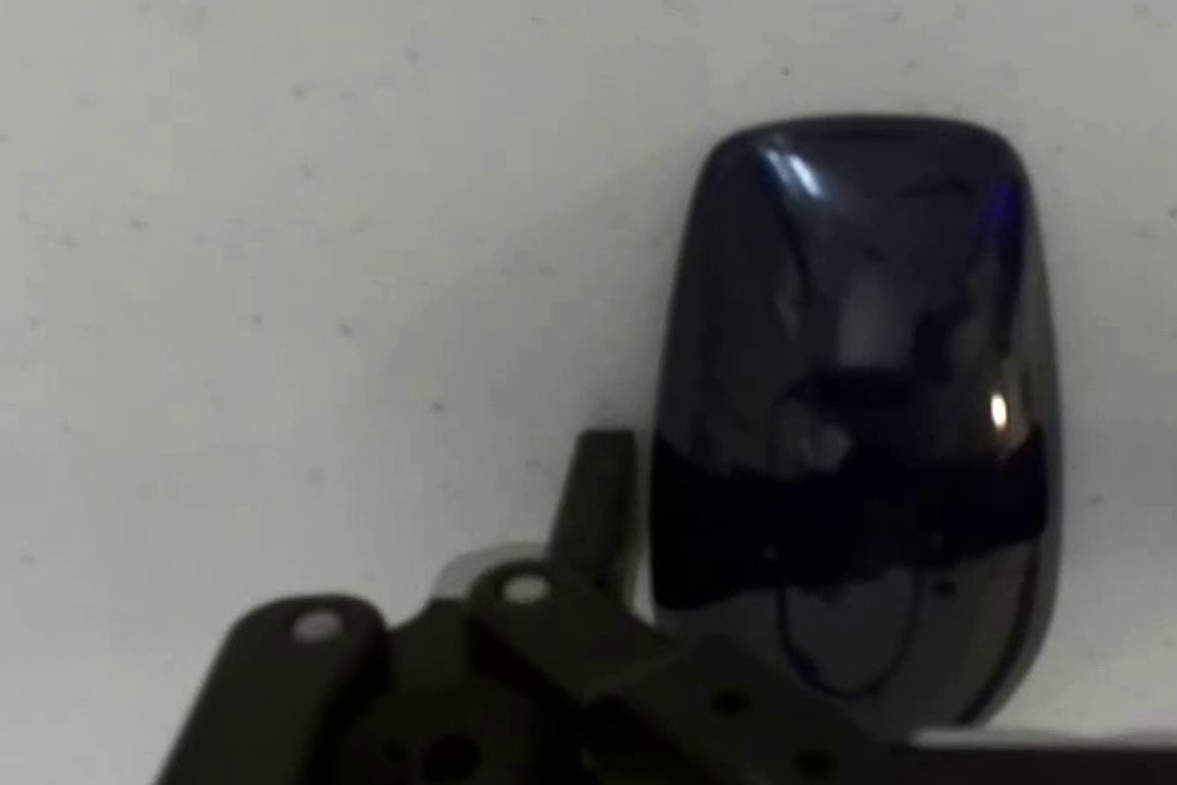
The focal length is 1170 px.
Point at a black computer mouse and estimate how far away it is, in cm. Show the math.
Position in the image: (854, 308)
Opposite edges: (654, 416), (1059, 432)
Size in pixels = sqrt((1059 - 654)**2 + (432 - 416)**2) = 405 px
Real size ~ 5.0 cm
Distance from the camera = focal length * real size / size in pixels = 1170 * 5.0 / 405 = 14.4 cm
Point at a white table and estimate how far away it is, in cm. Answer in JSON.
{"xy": [191, 165], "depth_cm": 14.1}
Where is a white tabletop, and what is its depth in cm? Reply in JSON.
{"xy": [353, 85], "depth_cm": 13.9}
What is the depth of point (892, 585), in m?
0.143
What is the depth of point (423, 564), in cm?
16.2
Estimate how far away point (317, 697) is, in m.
0.097
